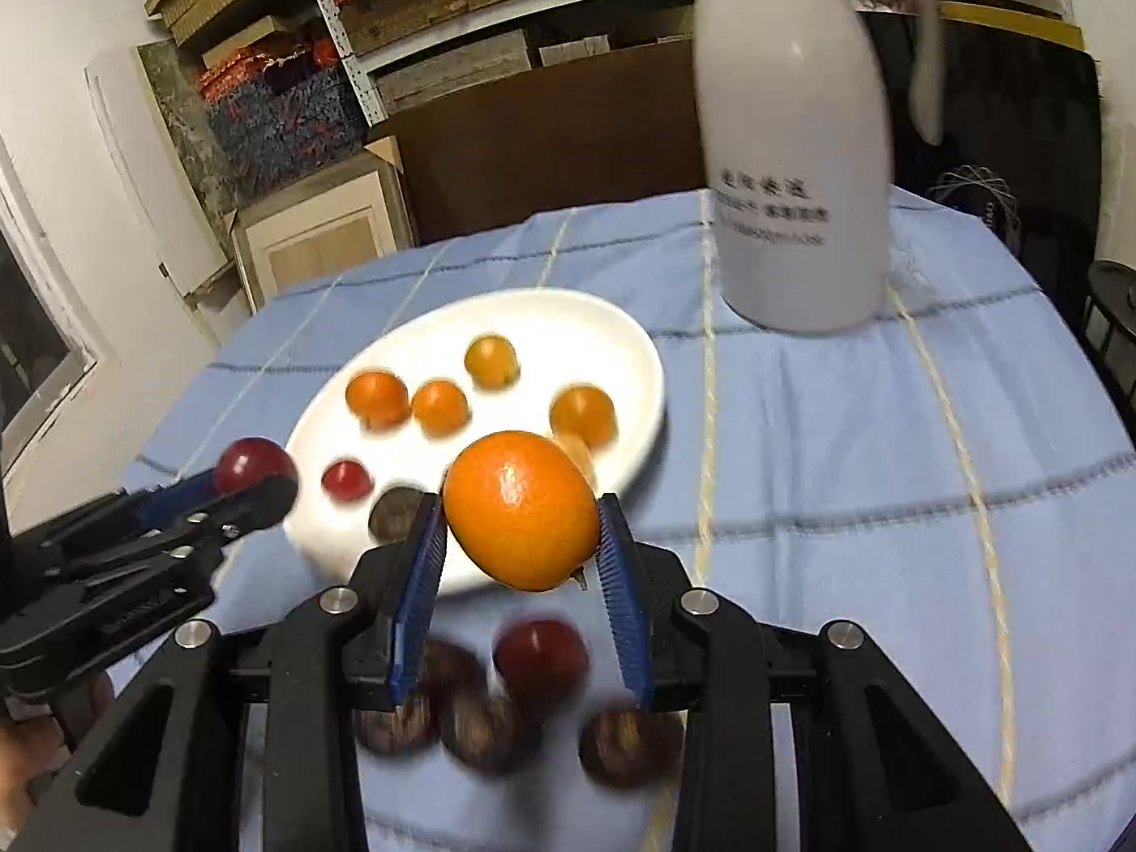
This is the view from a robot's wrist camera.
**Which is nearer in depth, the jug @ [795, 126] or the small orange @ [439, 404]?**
the jug

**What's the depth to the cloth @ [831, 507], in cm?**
about 20.9 centimetres

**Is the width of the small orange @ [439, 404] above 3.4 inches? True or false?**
false

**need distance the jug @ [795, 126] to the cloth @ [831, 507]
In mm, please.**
about 209 millimetres

